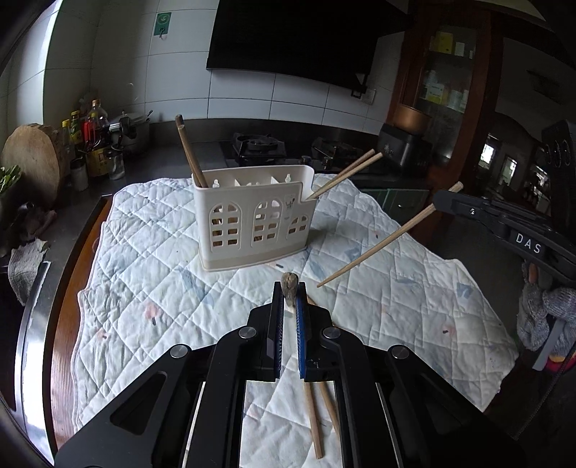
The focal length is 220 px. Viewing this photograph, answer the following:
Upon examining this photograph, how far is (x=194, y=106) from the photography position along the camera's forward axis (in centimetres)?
87.9

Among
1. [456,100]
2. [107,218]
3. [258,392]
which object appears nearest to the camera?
[258,392]

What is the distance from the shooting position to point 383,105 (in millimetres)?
1241

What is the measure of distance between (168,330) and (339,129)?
1.337m

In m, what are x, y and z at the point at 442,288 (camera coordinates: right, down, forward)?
(0.313, 0.114, 0.368)

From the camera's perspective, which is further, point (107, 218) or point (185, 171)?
point (185, 171)

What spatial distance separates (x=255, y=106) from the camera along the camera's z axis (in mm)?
999

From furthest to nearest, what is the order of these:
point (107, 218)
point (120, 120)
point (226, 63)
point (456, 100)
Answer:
point (456, 100), point (226, 63), point (120, 120), point (107, 218)

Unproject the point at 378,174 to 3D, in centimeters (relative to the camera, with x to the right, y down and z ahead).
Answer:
(41.9, -28.0, 97.5)

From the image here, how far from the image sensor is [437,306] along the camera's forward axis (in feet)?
1.090

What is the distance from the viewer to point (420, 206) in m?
1.145

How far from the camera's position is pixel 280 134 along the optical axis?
1.127 m

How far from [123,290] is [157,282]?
0.061 metres

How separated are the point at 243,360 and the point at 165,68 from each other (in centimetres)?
116.6

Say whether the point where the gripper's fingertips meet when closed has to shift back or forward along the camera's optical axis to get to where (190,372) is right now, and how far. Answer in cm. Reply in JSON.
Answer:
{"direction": "back", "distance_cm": 7.2}

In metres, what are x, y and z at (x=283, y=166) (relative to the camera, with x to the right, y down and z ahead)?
(-0.012, -0.108, 0.352)

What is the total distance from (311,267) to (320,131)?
1062mm

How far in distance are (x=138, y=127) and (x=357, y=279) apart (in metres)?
0.935

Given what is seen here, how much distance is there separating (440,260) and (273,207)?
400mm

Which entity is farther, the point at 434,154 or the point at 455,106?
the point at 434,154

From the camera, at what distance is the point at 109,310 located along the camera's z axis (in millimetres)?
223

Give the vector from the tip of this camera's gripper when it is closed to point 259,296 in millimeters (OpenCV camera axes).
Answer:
(-44, 56, 178)

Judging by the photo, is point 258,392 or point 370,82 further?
point 370,82

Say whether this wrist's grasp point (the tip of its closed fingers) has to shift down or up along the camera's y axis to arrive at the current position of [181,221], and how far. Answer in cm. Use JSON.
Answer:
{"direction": "up", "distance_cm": 5.8}

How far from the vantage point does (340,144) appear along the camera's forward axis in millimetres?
1088

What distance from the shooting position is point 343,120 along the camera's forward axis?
48.30 inches

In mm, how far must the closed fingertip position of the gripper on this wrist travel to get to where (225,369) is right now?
77
